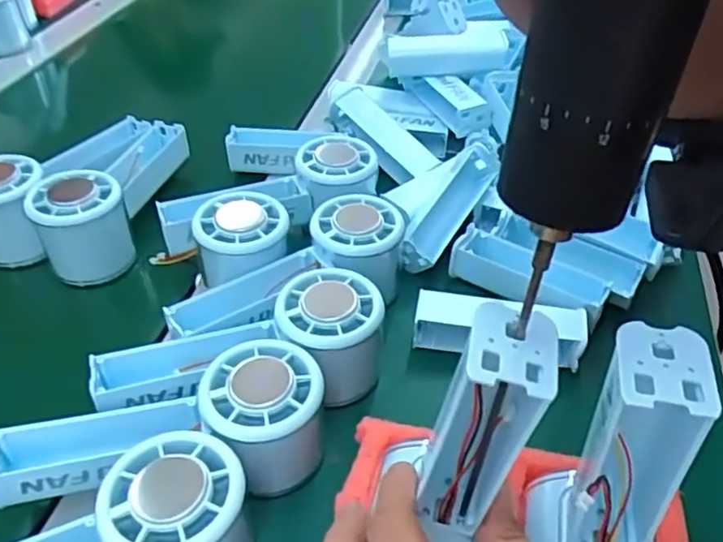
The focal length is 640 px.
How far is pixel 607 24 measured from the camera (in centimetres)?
12.9

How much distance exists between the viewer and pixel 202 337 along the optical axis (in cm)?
34.7

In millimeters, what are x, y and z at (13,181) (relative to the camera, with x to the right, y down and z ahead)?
(-229, -59, 436)

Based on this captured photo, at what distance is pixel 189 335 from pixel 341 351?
8.4cm

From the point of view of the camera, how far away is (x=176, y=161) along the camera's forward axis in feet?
1.74

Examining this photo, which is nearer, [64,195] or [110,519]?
[110,519]

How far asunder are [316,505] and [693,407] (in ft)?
0.69

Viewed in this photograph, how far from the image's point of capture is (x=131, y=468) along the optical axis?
0.897 feet

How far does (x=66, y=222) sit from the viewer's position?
1.338 ft

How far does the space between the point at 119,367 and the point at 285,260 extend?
112 mm

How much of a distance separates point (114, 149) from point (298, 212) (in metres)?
0.17

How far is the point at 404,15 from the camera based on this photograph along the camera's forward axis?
81.6 centimetres

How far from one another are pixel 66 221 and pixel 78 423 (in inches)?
5.89

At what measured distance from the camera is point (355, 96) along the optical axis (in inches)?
21.07

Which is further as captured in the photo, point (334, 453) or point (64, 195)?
point (64, 195)

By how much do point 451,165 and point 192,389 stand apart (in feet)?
0.85

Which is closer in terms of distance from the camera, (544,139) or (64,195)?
(544,139)

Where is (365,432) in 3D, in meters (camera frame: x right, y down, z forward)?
(0.002, 0.076, 0.302)

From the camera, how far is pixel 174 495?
0.859 feet

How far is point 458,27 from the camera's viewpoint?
603mm

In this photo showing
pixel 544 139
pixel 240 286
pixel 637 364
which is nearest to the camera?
pixel 544 139

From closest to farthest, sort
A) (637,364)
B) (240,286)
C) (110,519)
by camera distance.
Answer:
(637,364)
(110,519)
(240,286)

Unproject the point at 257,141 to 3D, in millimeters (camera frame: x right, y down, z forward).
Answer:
(-84, -105, 528)
